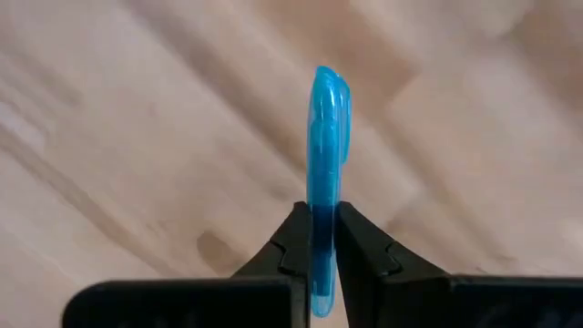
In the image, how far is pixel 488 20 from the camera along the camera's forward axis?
0.500 ft

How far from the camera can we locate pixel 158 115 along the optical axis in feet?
0.485

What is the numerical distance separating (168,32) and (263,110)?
0.059 metres

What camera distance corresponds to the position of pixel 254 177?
6.14 inches

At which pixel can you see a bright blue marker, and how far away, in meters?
(325,164), 0.096 meters

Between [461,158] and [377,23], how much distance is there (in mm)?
86

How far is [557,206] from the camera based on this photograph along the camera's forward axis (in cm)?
17.1

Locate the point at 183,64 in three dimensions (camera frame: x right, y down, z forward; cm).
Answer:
(-5.6, -5.0, 14.5)

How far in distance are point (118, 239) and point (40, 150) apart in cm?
5.8

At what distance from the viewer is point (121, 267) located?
0.158 metres

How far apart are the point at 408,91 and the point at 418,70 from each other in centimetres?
1.2

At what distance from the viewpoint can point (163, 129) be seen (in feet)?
0.489

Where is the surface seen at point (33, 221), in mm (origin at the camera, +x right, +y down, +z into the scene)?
(-137, 30, 151)

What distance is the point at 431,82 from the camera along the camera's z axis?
0.509ft

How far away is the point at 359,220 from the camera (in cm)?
8.8

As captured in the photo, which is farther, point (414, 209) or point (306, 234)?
point (414, 209)
